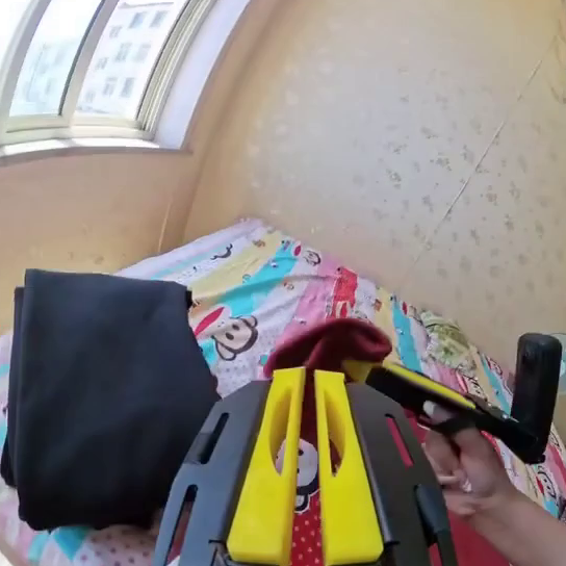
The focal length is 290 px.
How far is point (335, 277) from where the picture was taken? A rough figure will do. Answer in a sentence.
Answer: The depth is 5 ft.
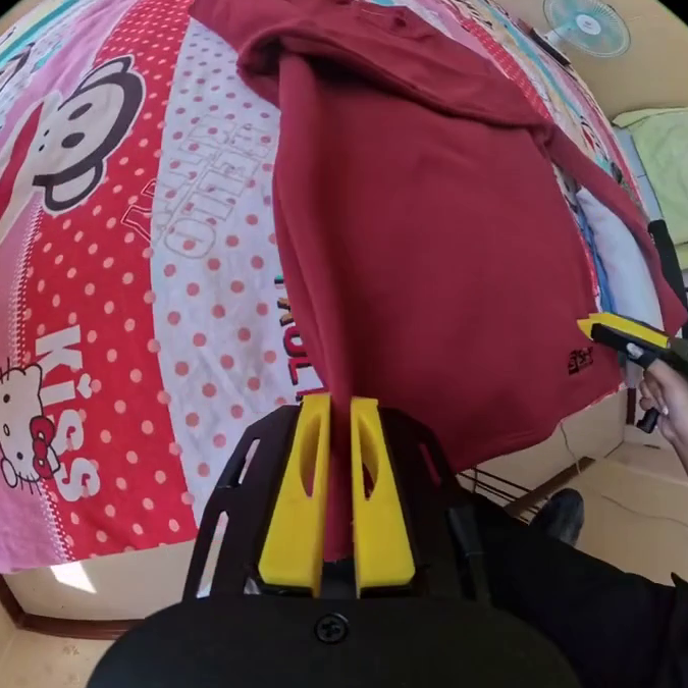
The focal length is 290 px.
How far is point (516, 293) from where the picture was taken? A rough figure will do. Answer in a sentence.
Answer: The depth is 1 ft.
